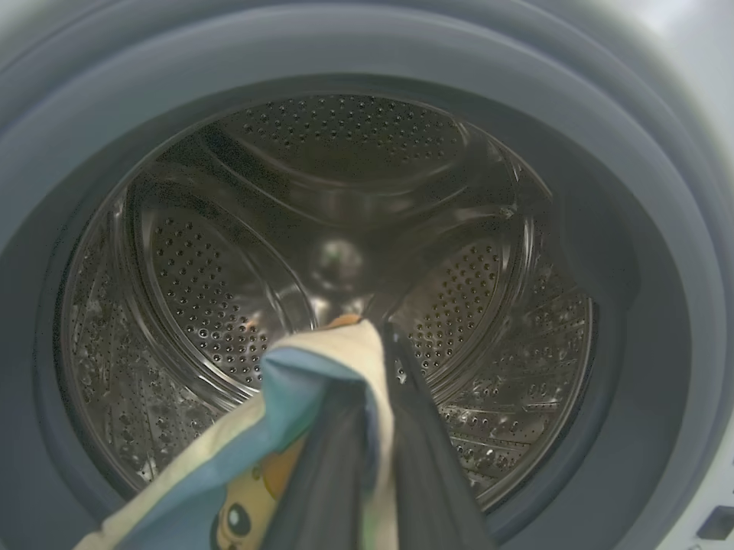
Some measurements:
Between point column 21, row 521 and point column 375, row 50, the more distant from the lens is point column 21, row 521.
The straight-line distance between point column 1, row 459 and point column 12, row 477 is 12 mm.
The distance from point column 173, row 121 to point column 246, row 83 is 24 mm.
